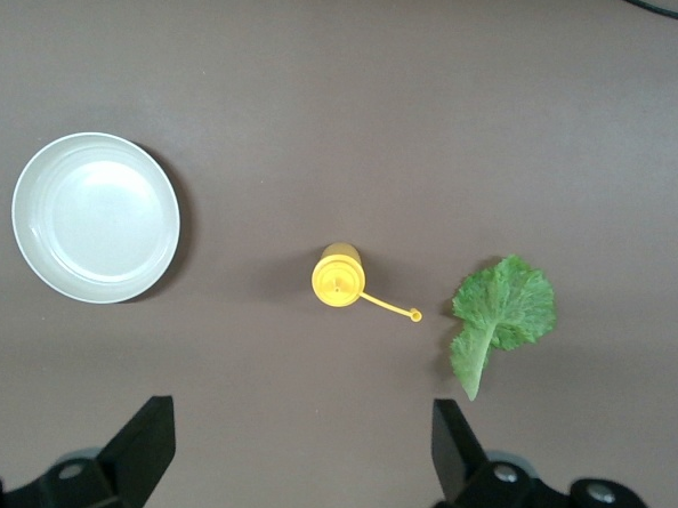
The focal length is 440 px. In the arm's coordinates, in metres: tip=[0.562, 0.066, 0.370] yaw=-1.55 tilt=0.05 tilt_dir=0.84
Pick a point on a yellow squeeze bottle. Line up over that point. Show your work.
Yellow squeeze bottle: pixel (338, 275)
Spot straight below the gripper: (330, 296)
Offset right in the picture ≈ 0.007 m
Offset up in the picture ≈ 0.019 m
Picture right, in the arm's axes = (cos(yaw), sin(yaw)) = (cos(-1.55), sin(-1.55)) = (0.021, -1.000)
Picture up, in the arm's axes = (-sin(yaw), cos(yaw)) = (1.000, 0.021)
Move = offset right × picture right + offset up × picture up = 0.007 × (0.021, -1.000) + 0.019 × (1.000, 0.021) = (0.019, -0.007) m
Target = tip + move = (0.562, 0.066) + (0.019, -0.007) = (0.581, 0.059) m
Distance to move = √(0.019² + (-0.007)²) = 0.02025 m
Lined up before the move (within 0.02 m)? 0.02025 ≥ 0.02, so no
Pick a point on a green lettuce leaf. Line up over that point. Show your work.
Green lettuce leaf: pixel (501, 311)
Spot straight below the gripper: (330, 296)
Offset right in the picture ≈ 0.193 m
Offset up in the picture ≈ -0.043 m
Picture right, in the arm's axes = (cos(yaw), sin(yaw)) = (cos(-1.55), sin(-1.55)) = (0.021, -1.000)
Picture up, in the arm's axes = (-sin(yaw), cos(yaw)) = (1.000, 0.021)
Move = offset right × picture right + offset up × picture up = 0.193 × (0.021, -1.000) + (-0.043) × (1.000, 0.021) = (-0.039, -0.194) m
Target = tip + move = (0.562, 0.066) + (-0.039, -0.194) = (0.523, -0.128) m
Distance to move = √((-0.039)² + (-0.194)²) = 0.198 m
Lined up before the move (within 0.02 m)? 0.198 ≥ 0.02, so no
